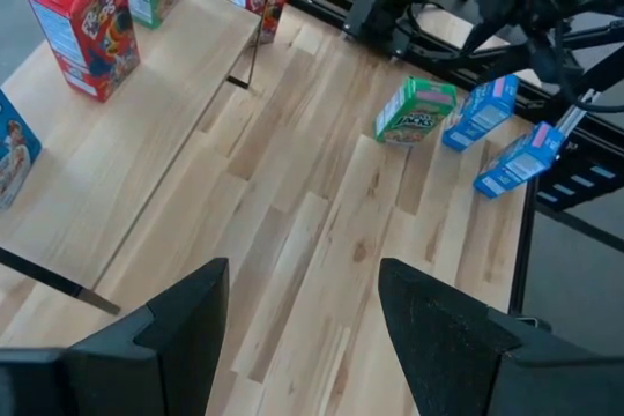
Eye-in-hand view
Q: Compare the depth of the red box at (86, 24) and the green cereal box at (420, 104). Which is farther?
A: the green cereal box
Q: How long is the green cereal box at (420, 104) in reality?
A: 128 millimeters
